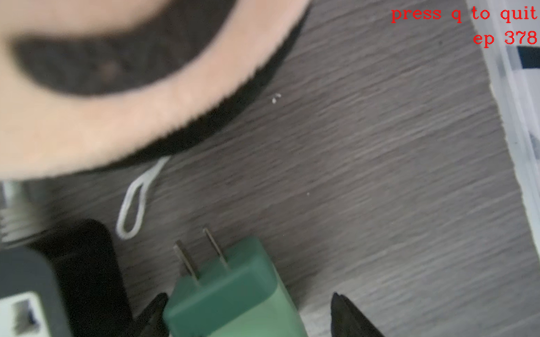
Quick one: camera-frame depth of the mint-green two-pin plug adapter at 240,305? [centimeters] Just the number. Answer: 7.9
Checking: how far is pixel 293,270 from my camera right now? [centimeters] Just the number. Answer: 10.6
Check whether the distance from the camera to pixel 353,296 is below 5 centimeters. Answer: No
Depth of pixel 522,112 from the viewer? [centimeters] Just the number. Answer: 11.5
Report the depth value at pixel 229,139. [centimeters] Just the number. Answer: 10.2
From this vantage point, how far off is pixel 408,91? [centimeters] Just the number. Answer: 11.0
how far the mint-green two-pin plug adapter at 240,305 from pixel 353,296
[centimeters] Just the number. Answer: 5.9
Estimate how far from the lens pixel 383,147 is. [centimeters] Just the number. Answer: 10.9
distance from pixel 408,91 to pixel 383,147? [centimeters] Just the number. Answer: 2.5
